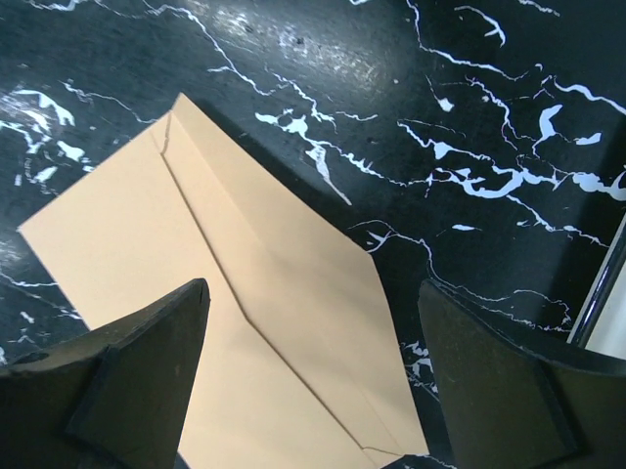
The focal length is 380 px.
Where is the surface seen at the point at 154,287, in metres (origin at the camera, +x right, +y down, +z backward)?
(-0.088, 0.027, -0.207)

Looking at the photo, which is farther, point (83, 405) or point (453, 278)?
point (453, 278)

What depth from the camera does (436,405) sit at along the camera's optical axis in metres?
0.20

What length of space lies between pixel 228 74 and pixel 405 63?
86 millimetres

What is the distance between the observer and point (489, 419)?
89 millimetres

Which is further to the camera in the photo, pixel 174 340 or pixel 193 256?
pixel 193 256

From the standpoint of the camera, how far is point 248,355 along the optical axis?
0.21 m

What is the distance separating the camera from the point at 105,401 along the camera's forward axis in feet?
0.25

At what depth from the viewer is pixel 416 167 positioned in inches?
7.30

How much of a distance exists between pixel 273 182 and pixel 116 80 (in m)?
0.10

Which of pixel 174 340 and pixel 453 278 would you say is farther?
pixel 453 278

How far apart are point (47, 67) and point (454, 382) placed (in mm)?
237

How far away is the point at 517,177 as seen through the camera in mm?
182

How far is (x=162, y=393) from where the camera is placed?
10.6cm

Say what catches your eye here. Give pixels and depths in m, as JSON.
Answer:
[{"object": "envelope", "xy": [245, 293], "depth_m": 0.203}]

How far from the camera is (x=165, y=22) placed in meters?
0.19

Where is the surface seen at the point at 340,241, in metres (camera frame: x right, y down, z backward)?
(0.012, 0.002, -0.194)

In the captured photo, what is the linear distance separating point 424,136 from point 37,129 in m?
0.20
